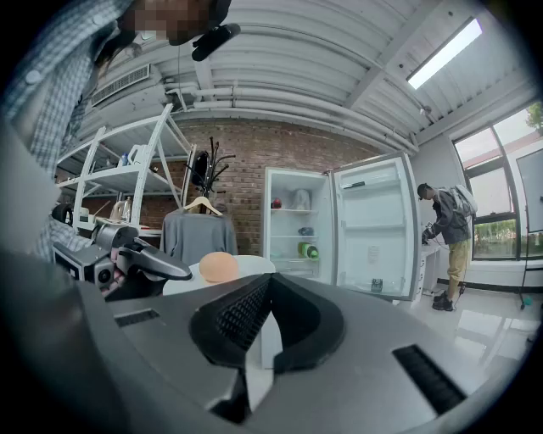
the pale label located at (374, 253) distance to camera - 56.6 centimeters
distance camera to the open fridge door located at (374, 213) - 58.7 centimeters
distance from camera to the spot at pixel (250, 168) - 134.5 centimeters
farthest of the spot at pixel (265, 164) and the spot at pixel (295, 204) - The spot at pixel (265, 164)
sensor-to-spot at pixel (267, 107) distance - 123.2 centimeters
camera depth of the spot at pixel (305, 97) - 109.7 centimeters
